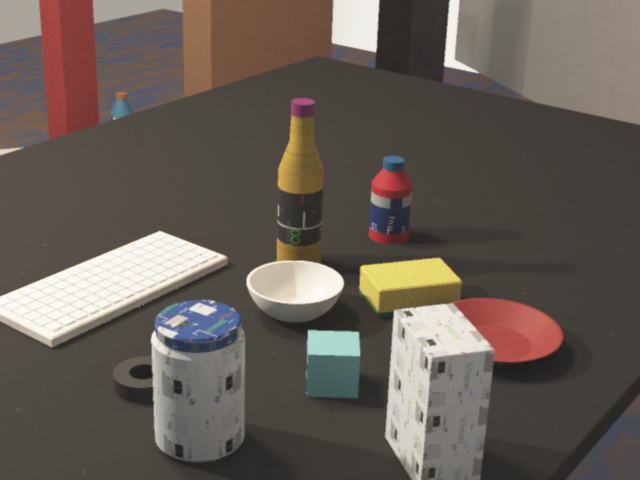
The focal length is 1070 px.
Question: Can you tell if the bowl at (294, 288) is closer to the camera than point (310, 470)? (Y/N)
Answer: N

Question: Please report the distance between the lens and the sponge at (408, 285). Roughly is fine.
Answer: 1.3m, roughly.

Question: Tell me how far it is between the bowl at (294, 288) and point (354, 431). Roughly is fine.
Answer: I'd say 0.3m.

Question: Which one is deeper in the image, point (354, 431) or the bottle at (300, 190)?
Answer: The bottle at (300, 190) is further away.

